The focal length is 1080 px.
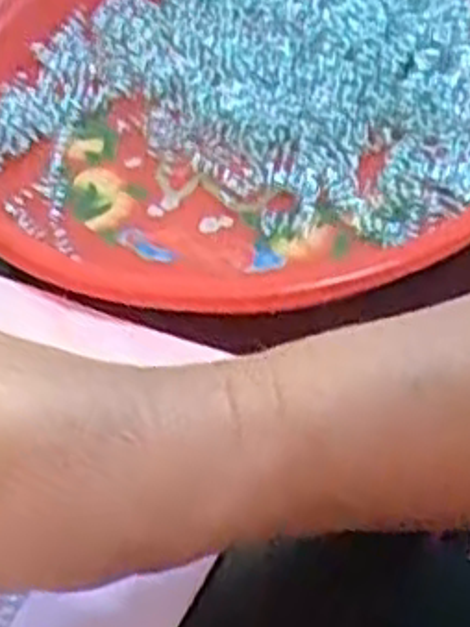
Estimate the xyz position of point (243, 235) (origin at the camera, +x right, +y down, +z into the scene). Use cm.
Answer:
(0.3, -2.7, 38.6)

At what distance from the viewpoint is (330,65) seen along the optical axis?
1.350 ft

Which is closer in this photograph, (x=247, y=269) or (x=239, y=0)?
(x=247, y=269)

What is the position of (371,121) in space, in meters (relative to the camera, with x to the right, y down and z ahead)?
(0.050, -0.070, 0.402)

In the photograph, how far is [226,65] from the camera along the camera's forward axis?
1.417ft

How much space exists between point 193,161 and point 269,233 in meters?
0.05

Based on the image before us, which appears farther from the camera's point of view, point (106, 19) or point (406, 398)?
point (106, 19)

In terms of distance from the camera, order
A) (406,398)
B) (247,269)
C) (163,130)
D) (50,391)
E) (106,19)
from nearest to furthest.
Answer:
(50,391)
(406,398)
(247,269)
(163,130)
(106,19)

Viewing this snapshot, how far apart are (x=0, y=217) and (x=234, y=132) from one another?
0.307 feet

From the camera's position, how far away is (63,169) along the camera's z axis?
0.42 metres

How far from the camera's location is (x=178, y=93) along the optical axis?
0.43 m

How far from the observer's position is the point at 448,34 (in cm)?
41.4

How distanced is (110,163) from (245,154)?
5.2cm

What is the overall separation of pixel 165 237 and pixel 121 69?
0.09m

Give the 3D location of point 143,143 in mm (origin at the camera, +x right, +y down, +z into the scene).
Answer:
(-34, -64, 422)

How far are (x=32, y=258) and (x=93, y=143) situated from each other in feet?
0.28

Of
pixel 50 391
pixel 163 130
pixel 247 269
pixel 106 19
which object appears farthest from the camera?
pixel 106 19

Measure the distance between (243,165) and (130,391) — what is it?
0.612ft

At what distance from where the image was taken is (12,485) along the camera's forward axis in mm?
213

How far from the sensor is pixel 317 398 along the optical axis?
0.793 ft

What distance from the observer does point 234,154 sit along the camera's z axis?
0.41 m

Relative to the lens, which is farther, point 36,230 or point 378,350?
point 36,230

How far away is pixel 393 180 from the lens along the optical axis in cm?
38.6
